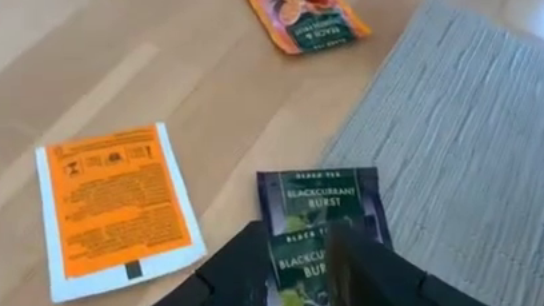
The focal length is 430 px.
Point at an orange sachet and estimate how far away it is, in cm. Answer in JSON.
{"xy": [115, 206], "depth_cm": 20.3}
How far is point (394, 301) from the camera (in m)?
0.07
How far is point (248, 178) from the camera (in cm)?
22.5
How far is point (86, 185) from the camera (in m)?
0.21
